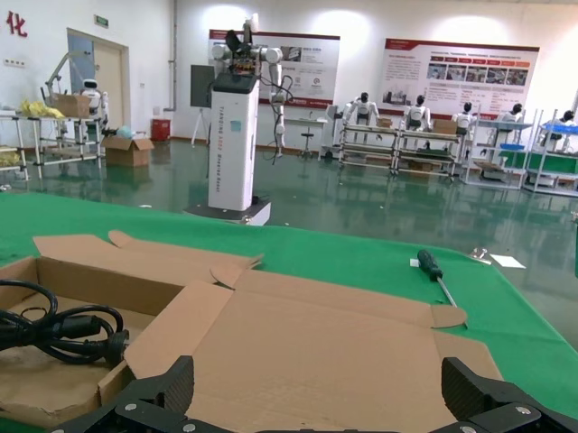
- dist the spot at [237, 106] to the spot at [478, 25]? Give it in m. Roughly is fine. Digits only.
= 5.3
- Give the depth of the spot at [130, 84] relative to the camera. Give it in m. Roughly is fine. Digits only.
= 6.1
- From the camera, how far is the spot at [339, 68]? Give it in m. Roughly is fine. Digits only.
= 6.2
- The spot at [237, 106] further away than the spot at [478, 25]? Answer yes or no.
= No
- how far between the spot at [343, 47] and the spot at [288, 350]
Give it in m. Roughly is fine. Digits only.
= 6.6
